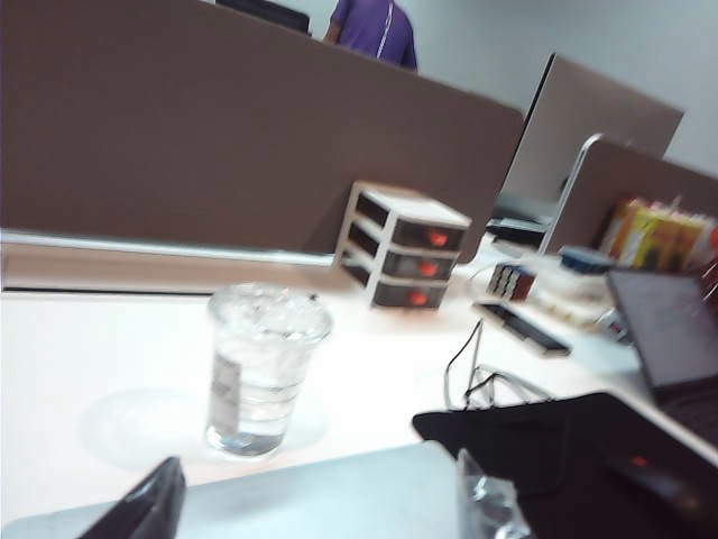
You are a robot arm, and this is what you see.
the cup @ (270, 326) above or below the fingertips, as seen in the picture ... above
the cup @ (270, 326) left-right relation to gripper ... left
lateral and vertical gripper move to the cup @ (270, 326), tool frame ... 6.4 cm left; 13.5 cm down
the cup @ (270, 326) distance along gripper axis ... 23.8 cm
